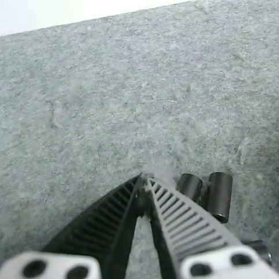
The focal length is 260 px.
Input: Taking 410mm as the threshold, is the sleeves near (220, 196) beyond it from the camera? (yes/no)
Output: no
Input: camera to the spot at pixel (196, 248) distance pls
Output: about 81mm
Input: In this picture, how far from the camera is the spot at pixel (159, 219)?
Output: about 98mm
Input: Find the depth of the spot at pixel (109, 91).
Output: about 300mm
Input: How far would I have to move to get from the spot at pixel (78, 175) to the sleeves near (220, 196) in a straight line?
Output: about 122mm
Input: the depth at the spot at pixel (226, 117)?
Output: about 244mm
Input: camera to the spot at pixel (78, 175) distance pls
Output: about 233mm
